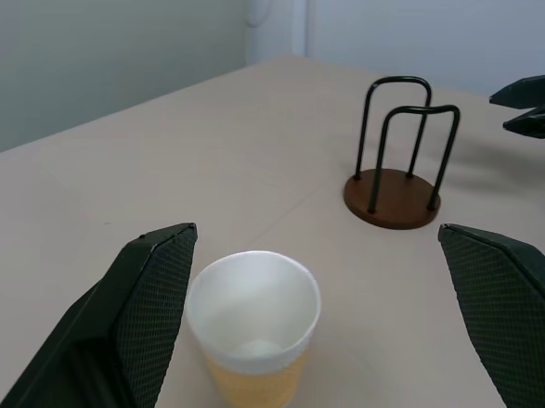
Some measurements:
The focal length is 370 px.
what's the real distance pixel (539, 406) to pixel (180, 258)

About 3.1 in, straight-line.

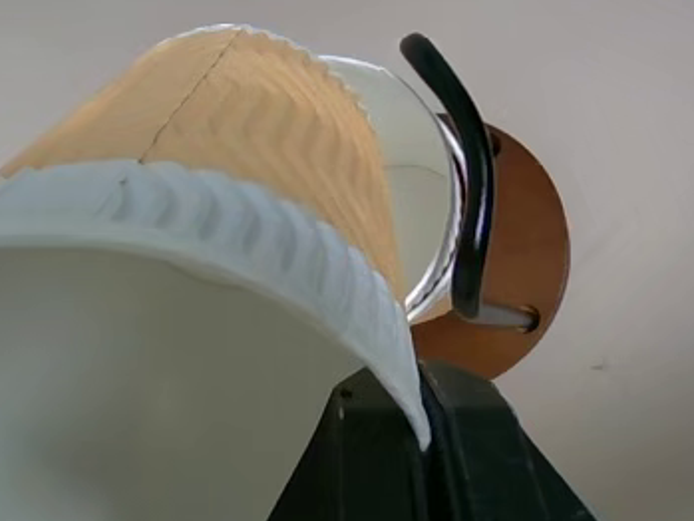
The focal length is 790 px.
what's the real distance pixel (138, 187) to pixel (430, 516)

About 1.5 in, straight-line.

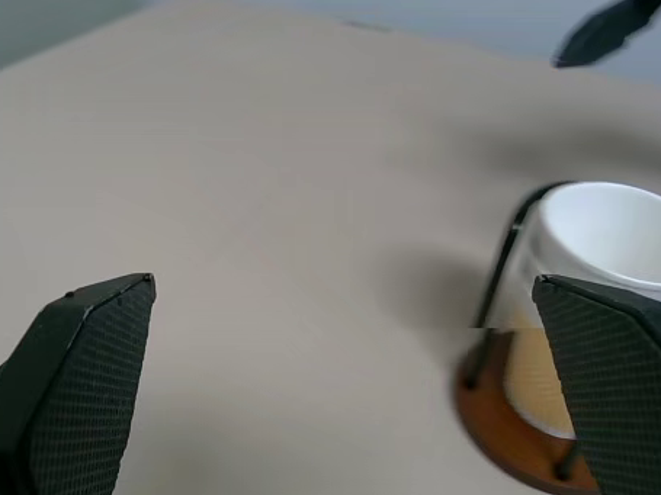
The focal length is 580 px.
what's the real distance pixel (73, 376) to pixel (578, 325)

About 2.9 in, straight-line.

